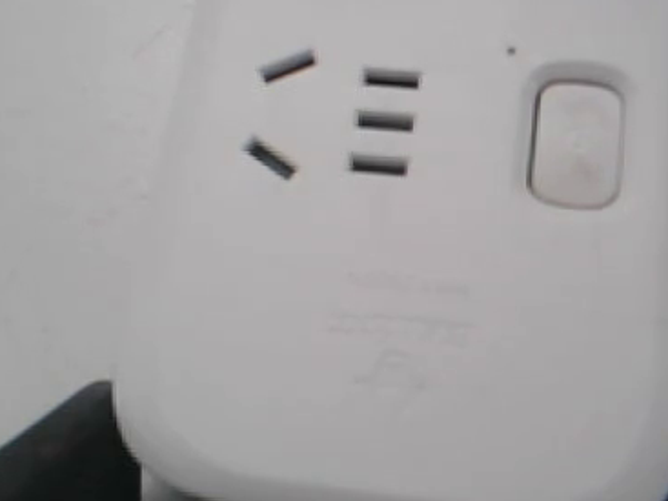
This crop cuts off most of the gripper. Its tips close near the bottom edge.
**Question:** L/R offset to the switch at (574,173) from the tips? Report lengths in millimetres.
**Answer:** right by 19 mm

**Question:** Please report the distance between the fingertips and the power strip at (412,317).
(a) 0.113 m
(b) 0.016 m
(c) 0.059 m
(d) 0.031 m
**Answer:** d

